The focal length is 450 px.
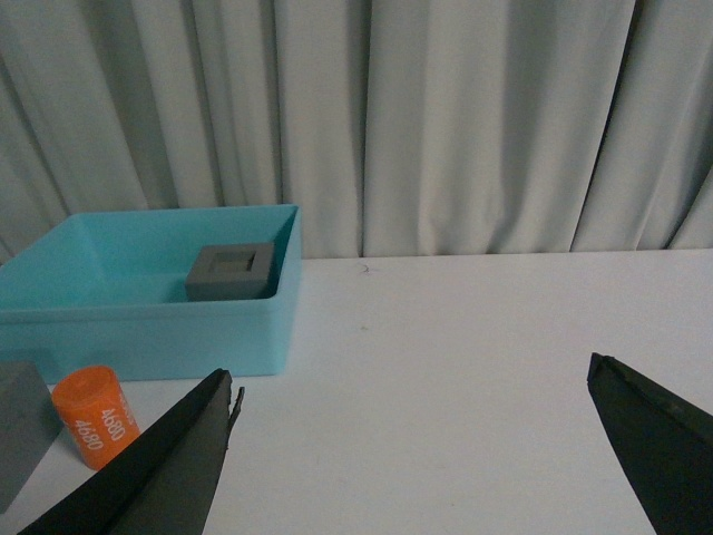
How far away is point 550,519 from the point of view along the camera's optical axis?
33.9cm

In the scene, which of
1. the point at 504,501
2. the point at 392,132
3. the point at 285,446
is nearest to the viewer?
the point at 504,501

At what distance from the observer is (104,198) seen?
63.3 centimetres

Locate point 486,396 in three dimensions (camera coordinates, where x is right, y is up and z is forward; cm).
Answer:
(13.1, -12.6, 45.0)

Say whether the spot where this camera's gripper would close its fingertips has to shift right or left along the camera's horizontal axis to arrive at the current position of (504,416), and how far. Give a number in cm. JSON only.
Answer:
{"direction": "right", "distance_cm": 13.4}

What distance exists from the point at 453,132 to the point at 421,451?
1.345 ft

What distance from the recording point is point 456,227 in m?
0.681

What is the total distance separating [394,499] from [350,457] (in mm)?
54

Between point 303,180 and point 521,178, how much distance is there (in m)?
0.308

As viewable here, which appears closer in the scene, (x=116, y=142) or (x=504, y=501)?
(x=504, y=501)

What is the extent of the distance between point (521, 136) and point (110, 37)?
21.11 inches

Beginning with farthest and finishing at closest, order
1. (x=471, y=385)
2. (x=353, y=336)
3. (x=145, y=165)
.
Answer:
(x=145, y=165) → (x=353, y=336) → (x=471, y=385)

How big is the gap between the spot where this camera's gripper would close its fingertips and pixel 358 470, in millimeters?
317

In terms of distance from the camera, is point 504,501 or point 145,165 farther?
point 145,165

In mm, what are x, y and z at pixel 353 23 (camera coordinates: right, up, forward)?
(-4, 294, 521)

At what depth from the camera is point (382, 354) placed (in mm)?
508

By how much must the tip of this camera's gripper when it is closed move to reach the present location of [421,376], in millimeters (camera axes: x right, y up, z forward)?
(62, -89, 377)

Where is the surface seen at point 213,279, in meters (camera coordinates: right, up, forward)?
(-0.159, -0.007, 0.489)

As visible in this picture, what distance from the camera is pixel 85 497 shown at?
0.210 ft

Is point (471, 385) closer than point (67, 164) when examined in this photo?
Yes

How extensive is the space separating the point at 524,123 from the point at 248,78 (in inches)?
14.09

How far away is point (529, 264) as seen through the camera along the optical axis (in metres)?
0.673

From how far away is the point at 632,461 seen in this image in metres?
0.087

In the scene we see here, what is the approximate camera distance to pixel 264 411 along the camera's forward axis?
0.438 metres

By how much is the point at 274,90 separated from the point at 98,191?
293 millimetres

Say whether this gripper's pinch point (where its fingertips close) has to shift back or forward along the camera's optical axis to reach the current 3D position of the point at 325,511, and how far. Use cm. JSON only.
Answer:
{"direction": "forward", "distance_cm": 25.0}

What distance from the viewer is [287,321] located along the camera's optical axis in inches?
19.58
